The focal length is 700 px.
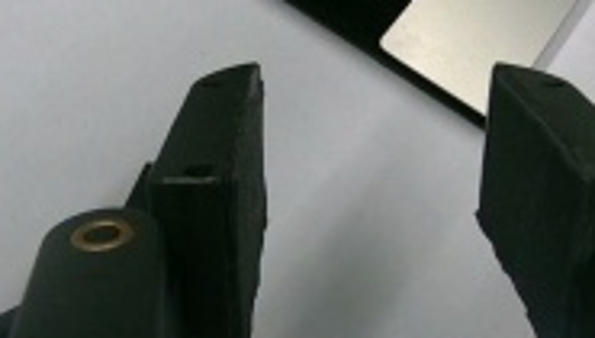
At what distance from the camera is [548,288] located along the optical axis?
0.086 metres

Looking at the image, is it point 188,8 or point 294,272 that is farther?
point 188,8

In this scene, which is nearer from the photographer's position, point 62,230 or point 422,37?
point 62,230

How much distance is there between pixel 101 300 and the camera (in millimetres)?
68

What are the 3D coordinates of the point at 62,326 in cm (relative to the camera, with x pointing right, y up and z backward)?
(-2.1, -1.4, -6.5)

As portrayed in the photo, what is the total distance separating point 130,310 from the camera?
0.067 m

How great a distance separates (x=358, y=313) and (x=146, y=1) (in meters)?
0.082

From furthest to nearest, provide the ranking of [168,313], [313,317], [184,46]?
1. [184,46]
2. [313,317]
3. [168,313]

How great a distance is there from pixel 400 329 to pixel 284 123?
4.8 centimetres

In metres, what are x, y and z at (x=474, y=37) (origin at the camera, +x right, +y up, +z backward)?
(0.039, 0.029, -0.153)

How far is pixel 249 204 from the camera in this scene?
9.4cm

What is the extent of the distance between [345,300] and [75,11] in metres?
0.086

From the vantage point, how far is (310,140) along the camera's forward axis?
0.145 meters

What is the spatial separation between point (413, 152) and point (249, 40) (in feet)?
0.142

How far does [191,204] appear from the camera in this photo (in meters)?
0.080

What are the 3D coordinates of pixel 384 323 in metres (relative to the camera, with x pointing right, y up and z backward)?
(0.016, -0.029, -0.131)

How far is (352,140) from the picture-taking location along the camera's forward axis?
0.476 feet

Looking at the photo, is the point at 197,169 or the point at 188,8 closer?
the point at 197,169

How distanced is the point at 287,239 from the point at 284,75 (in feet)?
0.119

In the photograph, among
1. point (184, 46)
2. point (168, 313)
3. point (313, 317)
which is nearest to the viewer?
point (168, 313)

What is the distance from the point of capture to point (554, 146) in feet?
0.272

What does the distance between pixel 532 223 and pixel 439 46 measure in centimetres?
7.0

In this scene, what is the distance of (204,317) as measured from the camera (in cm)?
8.4
